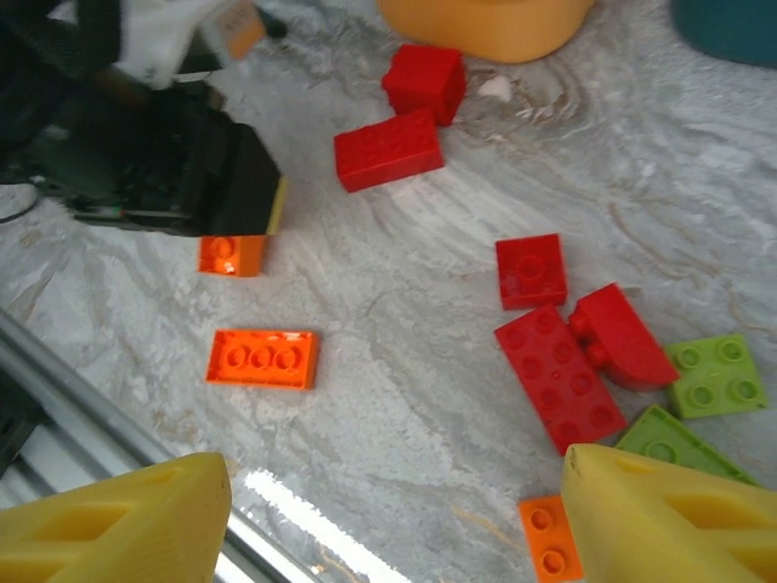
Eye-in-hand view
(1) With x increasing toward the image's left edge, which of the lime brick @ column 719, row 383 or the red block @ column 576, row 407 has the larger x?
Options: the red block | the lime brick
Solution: the red block
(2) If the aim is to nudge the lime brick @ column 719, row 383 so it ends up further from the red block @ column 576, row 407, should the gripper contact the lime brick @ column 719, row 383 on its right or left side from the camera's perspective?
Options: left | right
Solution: left
